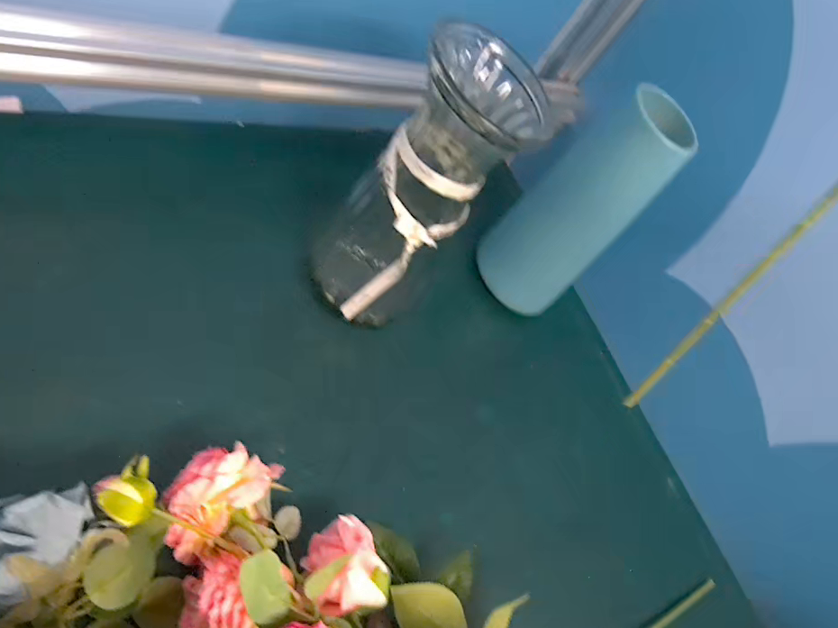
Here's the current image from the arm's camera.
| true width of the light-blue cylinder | 0.085 m. |
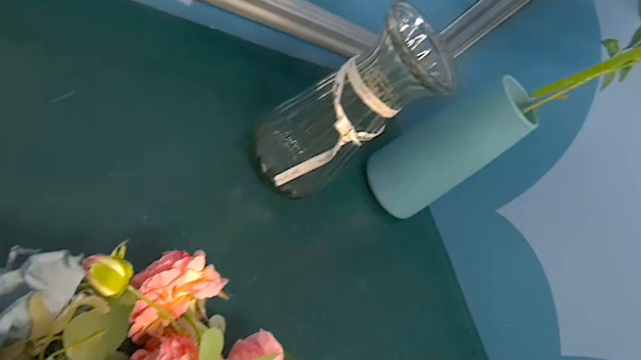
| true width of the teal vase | 0.092 m. |
